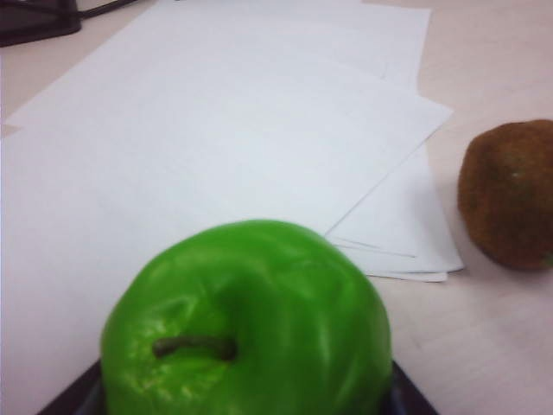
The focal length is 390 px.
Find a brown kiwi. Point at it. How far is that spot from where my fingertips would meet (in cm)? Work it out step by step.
Where the fingertips would meet: pixel (245, 365), depth ≈ 9.5 cm
Brown kiwi: pixel (505, 177), depth ≈ 15.9 cm
Ahead = object depth - fingertip depth = 15.9 - 9.5 = 6.4 cm
Right of the fingertips ≈ 9.9 cm
Down from the fingertips ≈ -5.0 cm
Straight-line distance = √(ahead² + right² + down²) = √(6.4² + 9.9² + (-5.0)²) = 12.8 cm
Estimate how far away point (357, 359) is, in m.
0.08
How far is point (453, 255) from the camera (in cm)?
18.4
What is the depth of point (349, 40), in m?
0.35
